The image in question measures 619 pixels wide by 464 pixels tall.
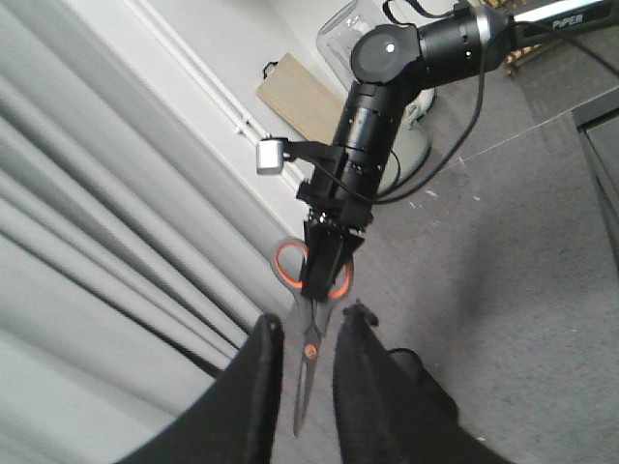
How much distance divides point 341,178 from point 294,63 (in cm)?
99.5

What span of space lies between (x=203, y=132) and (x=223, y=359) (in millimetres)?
478

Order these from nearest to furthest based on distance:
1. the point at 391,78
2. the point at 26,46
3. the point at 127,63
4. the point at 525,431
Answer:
the point at 391,78, the point at 525,431, the point at 26,46, the point at 127,63

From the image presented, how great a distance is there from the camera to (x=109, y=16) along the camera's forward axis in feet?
3.142

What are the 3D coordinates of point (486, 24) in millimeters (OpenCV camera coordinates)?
(145, -154, 394)

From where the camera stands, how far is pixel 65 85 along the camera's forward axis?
84.2 cm

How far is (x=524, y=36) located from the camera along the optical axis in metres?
0.399

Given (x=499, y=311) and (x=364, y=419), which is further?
(x=499, y=311)

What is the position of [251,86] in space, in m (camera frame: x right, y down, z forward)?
(-0.149, -0.322, 1.220)

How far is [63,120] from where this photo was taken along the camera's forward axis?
82.8 centimetres

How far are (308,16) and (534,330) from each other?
45.38 inches

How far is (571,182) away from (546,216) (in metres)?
0.078

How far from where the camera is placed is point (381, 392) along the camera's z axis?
0.079m

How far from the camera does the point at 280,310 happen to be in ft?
3.539

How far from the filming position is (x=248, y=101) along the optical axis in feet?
3.904

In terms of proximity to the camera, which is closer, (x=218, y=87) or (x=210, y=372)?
(x=210, y=372)

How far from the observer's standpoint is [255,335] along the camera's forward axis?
0.098m

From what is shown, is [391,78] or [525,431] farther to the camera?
[525,431]

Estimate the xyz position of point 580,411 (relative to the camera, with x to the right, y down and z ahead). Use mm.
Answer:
(287, 211, 510)

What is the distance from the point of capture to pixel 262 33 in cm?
133.7

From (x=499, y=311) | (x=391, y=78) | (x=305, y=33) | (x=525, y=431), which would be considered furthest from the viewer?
(x=305, y=33)

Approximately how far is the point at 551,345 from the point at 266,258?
0.649m

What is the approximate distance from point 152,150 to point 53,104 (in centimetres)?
17.9
